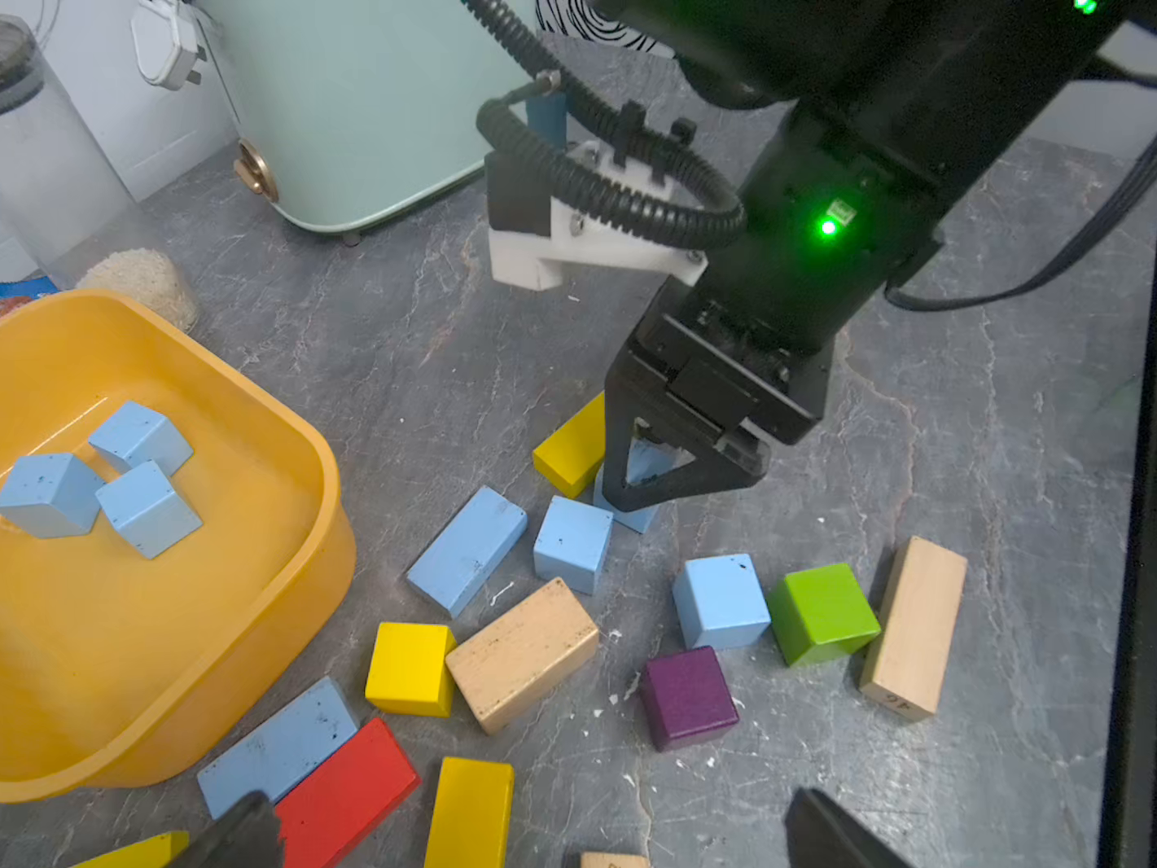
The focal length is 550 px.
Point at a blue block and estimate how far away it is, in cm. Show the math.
Position in the image: (484, 531)
Endpoints: (429, 598), (507, 501)
Size in pixels = √((507 − 429)² + (598 − 501)²) = 124 px
Actual size ≈ 5.9 cm
Depth = focal length × actual size ÷ size in pixels = 550 × 5.9 ÷ 124 = 26.2 cm
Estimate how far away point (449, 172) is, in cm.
41.6
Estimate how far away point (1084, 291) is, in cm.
35.4
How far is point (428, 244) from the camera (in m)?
0.415
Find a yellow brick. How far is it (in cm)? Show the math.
Position in the image: (408, 677)
Endpoints: (370, 665), (448, 672)
Size in pixels = √((448 − 370)² + (672 − 665)²) = 78 px
Actual size ≈ 3.2 cm
Depth = focal length × actual size ÷ size in pixels = 550 × 3.2 ÷ 78 = 22.6 cm
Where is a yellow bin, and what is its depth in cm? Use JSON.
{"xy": [66, 663], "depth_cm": 25.9}
